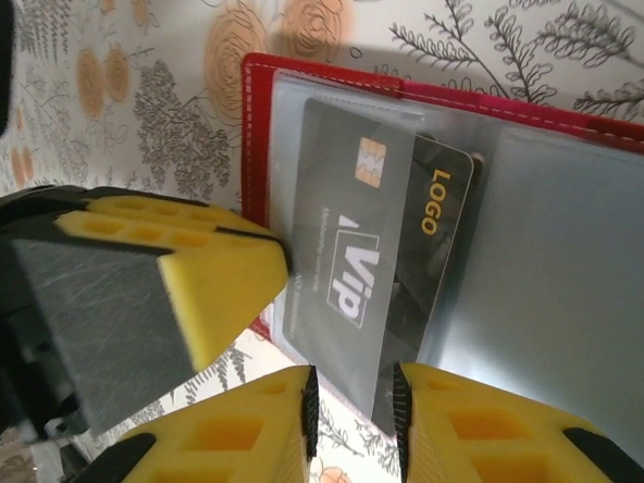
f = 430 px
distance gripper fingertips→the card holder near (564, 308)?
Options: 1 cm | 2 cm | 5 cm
5 cm
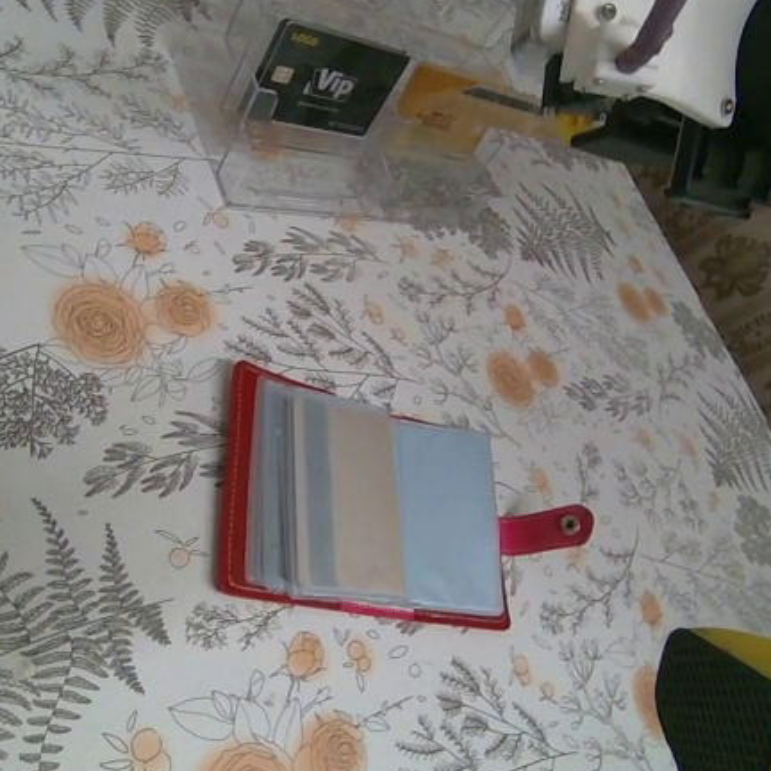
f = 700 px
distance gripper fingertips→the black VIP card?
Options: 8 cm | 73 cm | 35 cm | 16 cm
35 cm
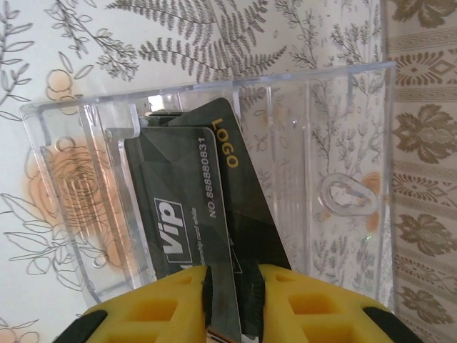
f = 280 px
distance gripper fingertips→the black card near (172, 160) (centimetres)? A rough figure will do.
4 cm.
